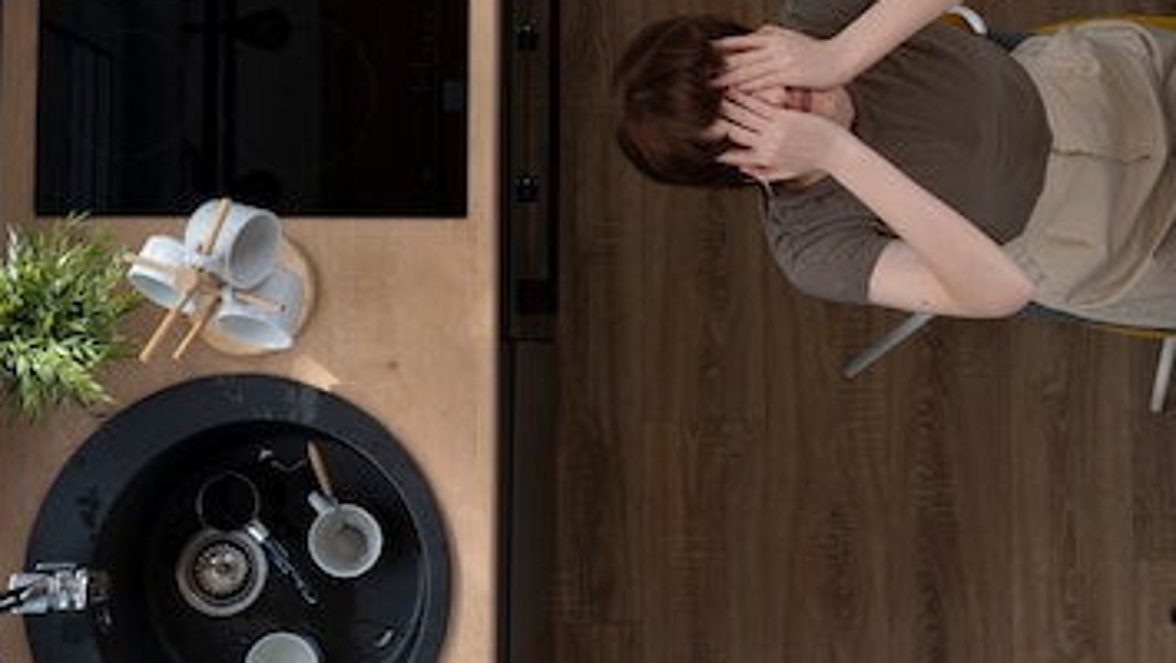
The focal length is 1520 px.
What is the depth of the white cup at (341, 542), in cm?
198.1
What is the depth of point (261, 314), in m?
1.83
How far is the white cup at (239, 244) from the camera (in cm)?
177.7
